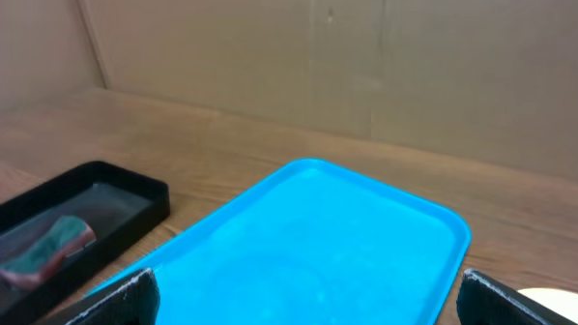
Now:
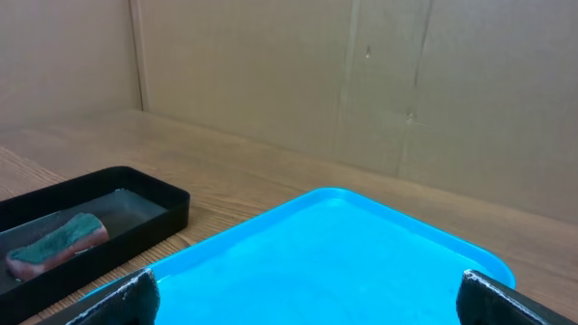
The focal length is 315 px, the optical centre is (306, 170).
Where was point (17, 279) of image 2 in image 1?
[16, 288]
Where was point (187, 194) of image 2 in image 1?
[166, 185]
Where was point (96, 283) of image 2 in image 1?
[93, 283]
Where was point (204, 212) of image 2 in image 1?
[185, 198]
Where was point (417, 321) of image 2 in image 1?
[385, 282]
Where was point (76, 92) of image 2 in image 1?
[28, 77]
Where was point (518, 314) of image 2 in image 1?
on the gripper
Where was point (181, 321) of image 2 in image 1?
[177, 308]
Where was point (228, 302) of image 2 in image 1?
[218, 285]
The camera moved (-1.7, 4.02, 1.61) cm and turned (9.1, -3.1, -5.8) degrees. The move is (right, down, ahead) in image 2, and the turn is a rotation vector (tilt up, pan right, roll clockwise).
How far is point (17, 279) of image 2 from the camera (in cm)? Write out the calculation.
Same point in image 1: (16, 288)
Lens distortion: small
Corrected for the turn = (16, 288) rotated by (-9.1, 3.1, 5.8) degrees = (16, 311)
Shift in y = 311 - 279 = 32 px
Pixels from centre = 311 - 170 = 141 px
Depth = (focal length * move down - pixels from centre * move ahead) / shift = (315 * 4.02 - 141 * 1.61) / 32 = (1266.3 - 227.01) / 32 = 1039.29 / 32 = 32.5 cm
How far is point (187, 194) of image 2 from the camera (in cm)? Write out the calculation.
Same point in image 1: (166, 185)
Lens distortion: small
Corrected for the turn = (166, 185) rotated by (-9.1, 3.1, 5.8) degrees = (181, 222)
Shift in y = 222 - 194 = 28 px
Pixels from centre = 222 - 170 = 52 px
Depth = (focal length * move down - pixels from centre * move ahead) / shift = (315 * 4.02 - 52 * 1.61) / 28 = (1266.3 - 83.72) / 28 = 1182.58 / 28 = 42.2 cm
